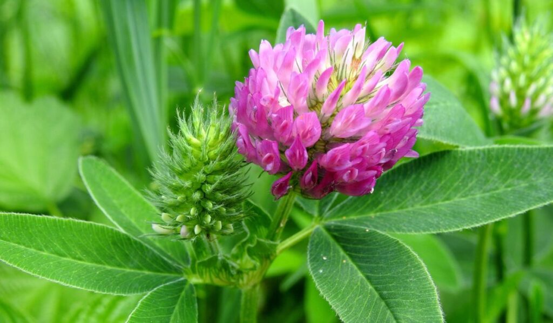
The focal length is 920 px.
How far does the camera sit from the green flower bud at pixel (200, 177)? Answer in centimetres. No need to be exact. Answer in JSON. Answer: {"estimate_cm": 13}
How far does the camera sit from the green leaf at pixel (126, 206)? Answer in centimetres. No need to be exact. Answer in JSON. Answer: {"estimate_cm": 16}
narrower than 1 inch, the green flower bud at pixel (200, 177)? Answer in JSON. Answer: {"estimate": true}
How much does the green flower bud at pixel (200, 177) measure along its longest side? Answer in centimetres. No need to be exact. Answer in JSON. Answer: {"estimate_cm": 2}
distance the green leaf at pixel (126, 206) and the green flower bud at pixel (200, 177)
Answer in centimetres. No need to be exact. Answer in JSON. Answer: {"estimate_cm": 3}
